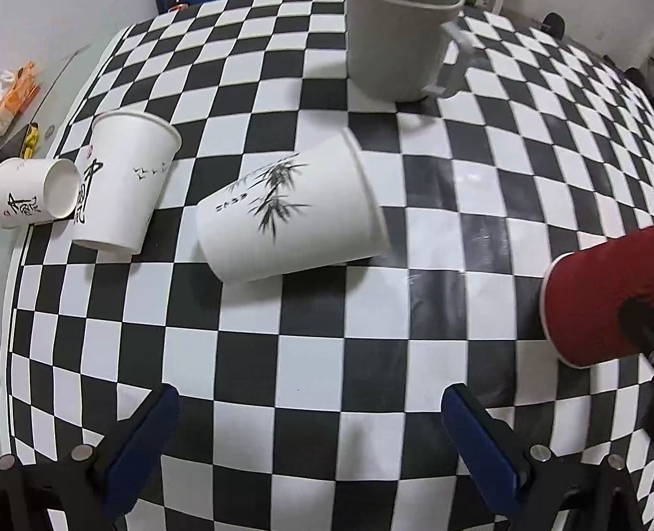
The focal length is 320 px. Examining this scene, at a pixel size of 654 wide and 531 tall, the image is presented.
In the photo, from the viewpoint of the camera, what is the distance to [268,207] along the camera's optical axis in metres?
0.15

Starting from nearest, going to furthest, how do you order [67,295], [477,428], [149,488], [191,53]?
1. [477,428]
2. [149,488]
3. [67,295]
4. [191,53]

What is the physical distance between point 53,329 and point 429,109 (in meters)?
0.39

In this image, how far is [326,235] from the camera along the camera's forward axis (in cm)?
15.2

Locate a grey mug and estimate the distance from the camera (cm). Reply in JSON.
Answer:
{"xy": [400, 32], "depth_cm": 17.2}

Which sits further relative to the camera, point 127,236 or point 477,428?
point 127,236

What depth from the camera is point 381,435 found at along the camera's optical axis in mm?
174

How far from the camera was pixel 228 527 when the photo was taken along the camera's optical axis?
154 millimetres

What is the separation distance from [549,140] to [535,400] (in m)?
0.24

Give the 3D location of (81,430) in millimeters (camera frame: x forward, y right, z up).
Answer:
(172, -200, -131)

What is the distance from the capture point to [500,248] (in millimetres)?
207

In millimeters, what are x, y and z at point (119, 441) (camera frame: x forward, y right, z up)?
(64, -58, -48)

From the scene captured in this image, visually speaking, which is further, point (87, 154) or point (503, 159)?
point (503, 159)

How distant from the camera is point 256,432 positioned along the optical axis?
0.18m

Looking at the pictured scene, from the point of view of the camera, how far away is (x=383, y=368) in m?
0.19

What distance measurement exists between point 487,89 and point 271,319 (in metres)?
0.30

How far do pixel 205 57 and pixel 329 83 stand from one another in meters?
0.15

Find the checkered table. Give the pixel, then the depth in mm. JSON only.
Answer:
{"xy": [307, 335], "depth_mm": 194}

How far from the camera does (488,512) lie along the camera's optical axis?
0.15 metres
